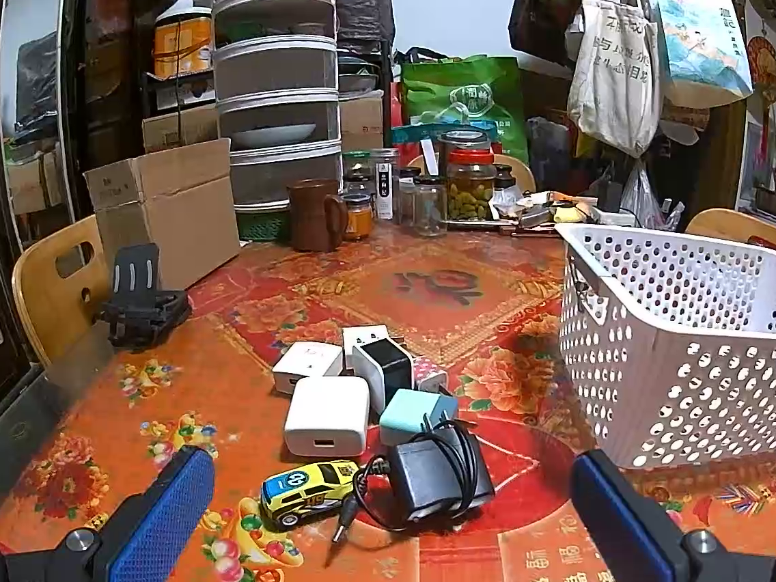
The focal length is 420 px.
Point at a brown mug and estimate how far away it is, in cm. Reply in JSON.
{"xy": [315, 216], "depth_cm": 65.0}
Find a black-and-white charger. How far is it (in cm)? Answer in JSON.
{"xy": [384, 369], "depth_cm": 29.4}
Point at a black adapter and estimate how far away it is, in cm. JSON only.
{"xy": [438, 479], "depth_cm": 21.9}
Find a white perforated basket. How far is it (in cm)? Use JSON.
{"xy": [705, 363], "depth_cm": 18.2}
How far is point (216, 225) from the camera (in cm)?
60.0
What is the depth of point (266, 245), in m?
0.722
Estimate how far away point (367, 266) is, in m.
0.607
